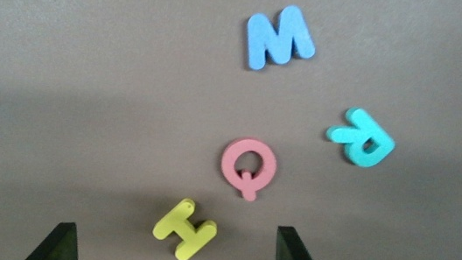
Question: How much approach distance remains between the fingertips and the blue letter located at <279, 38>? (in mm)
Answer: 39 millimetres

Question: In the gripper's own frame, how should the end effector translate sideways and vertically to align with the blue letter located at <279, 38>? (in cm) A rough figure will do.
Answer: right: 6 centimetres / up: 10 centimetres

